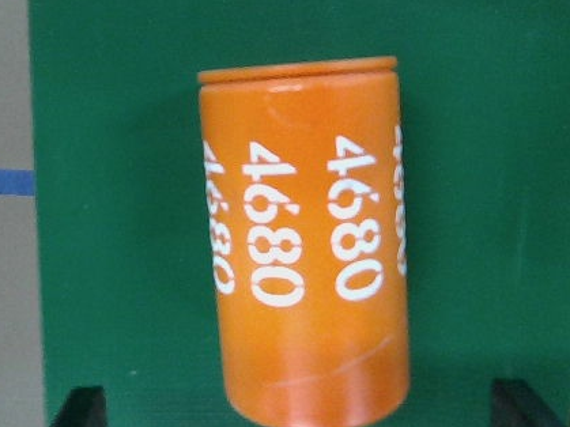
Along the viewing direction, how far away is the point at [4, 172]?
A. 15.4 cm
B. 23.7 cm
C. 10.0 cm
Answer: B
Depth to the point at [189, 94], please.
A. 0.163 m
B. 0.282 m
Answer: A
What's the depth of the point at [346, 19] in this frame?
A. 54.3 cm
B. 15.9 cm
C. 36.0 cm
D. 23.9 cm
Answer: B
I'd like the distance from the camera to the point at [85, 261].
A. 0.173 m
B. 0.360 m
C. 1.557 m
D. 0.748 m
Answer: A
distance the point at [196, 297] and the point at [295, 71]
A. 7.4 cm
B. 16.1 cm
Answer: A
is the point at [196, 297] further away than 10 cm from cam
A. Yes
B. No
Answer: A
